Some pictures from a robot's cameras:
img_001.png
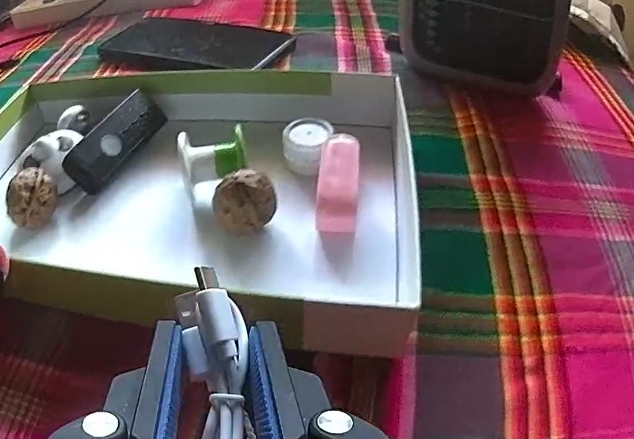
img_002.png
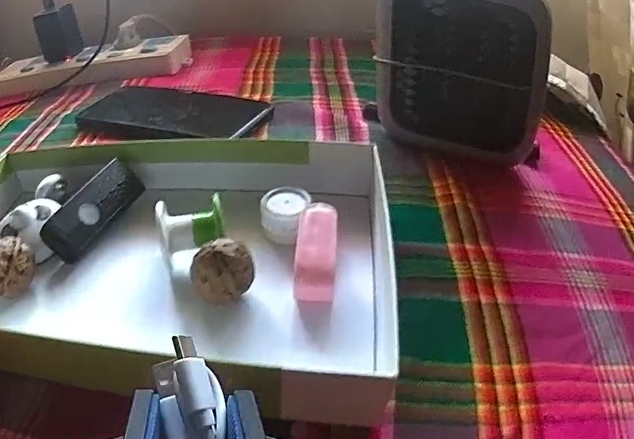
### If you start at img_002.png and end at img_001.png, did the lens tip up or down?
down

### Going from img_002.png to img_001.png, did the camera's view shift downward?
yes

